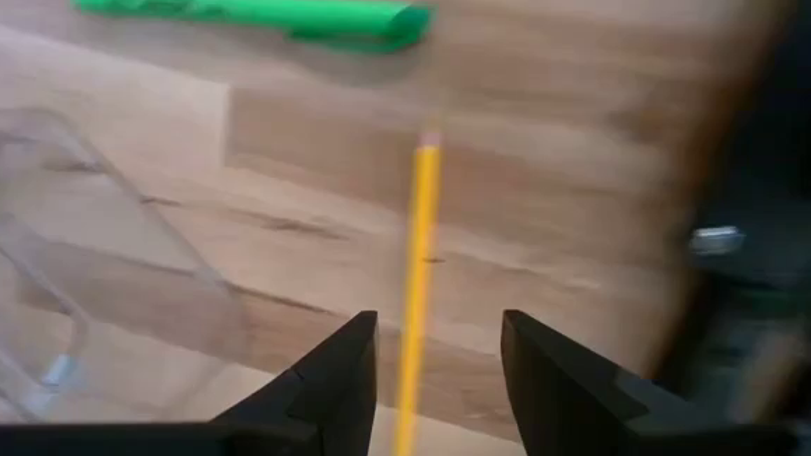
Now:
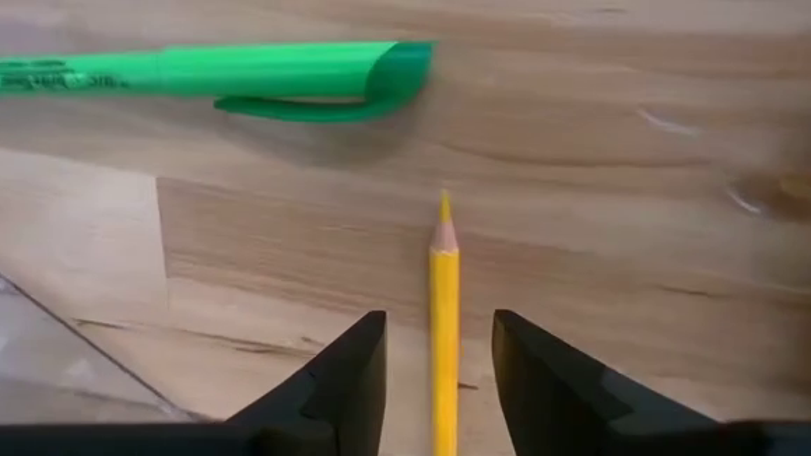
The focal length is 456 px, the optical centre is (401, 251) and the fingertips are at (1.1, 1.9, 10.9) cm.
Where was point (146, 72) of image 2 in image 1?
[246, 8]
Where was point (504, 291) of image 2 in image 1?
[463, 187]
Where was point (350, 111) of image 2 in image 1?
[374, 47]
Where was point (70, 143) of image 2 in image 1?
[173, 56]
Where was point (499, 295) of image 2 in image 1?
[460, 191]
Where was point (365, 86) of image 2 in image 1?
[389, 27]
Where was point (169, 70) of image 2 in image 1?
[263, 9]
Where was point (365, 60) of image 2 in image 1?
[389, 13]
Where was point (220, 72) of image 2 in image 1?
[296, 9]
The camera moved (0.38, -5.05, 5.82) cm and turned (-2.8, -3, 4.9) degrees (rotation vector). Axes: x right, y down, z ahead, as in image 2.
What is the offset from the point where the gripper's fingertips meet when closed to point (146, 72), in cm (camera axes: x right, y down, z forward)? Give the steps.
Match in image 1: (246, 8)
Lens distortion: small
Without the rotation = (246, 8) rotated by (2.8, 3, -4.9) degrees = (247, -3)
Disparity in x = 247 - 146 = 101 px
Pixels from centre = 247 - 401 = -154 px
Depth = (focal length · move right - pixels from centre · move ahead) / disparity = (456 · 0.38 - (-154) · 5.82) / 101 = (173.28 - (-896.28)) / 101 = 1069.56 / 101 = 10.6 cm
Right of the camera = (x - centre x) · depth / focal length = (146 - 401) · 10.6 / 456 = -5.9 cm
Down from the camera = (y - centre y) · depth / focal length = (72 - 251) · 10.6 / 456 = -4.2 cm
Offset = (right, down, depth) - fingertips = (-5.9, -4.2, 10.6) - (1.1, 1.9, 10.9) = (-7.0, -6.1, -0.3) cm
Would the fingertips close on that exact spot? no
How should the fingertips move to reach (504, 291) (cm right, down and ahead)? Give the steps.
Match in image 1: (463, 187)
Lens distortion: small
Without the rotation = (463, 187) rotated by (2.8, 3, -4.9) degrees = (481, 157)
Disparity in y = 157 - 291 = -134 px
Pixels from centre = 157 - 251 = -94 px
Depth = (focal length · move down - pixels from centre · move ahead) / disparity = (456 · (-5.05) - (-94) · 5.82) / (-134) = (-2302.8 - (-547.08)) / (-134) = -1755.72 / (-134) = 13.1 cm
Right of the camera = (x - centre x) · depth / focal length = (504 - 401) · 13.1 / 456 = 3.0 cm
Down from the camera = (y - centre y) · depth / focal length = (291 - 251) · 13.1 / 456 = 1.1 cm
Offset = (right, down, depth) - fingertips = (3.0, 1.1, 13.1) - (1.1, 1.9, 10.9) = (1.9, -0.8, 2.2) cm
Would the fingertips close on that exact spot? no
